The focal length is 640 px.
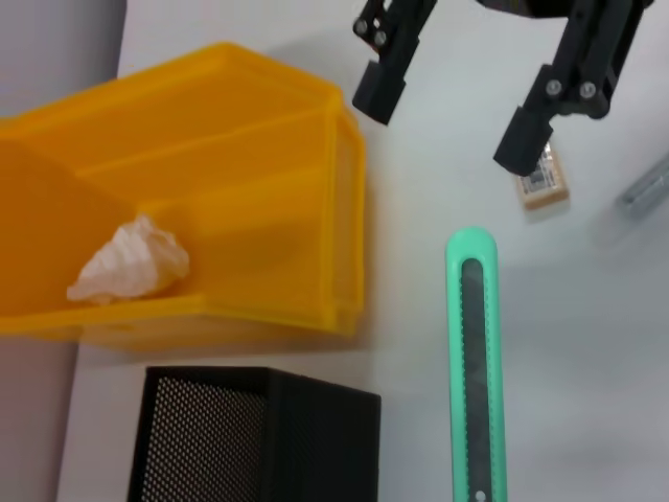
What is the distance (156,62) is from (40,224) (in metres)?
0.199

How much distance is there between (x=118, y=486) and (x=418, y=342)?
23.1 cm

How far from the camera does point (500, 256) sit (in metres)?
0.347

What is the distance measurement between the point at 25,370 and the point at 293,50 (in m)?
0.301

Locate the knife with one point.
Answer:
(475,367)

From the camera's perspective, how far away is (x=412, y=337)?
358 mm

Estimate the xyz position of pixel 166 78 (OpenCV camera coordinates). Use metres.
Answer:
(-0.087, -0.095, 0.347)

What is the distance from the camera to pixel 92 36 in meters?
0.613

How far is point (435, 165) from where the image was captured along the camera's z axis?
0.384m

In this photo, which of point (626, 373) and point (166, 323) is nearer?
point (626, 373)

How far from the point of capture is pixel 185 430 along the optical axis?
31.8cm

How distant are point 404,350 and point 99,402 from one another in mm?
238

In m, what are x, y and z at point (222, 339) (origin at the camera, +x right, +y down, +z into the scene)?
(-0.067, 0.055, 0.406)

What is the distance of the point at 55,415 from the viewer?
473mm

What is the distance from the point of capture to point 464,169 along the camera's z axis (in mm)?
373

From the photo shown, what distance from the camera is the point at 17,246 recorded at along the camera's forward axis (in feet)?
1.325

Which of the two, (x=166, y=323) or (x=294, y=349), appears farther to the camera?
(x=294, y=349)

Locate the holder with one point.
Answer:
(257, 435)

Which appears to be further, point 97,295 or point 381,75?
point 97,295
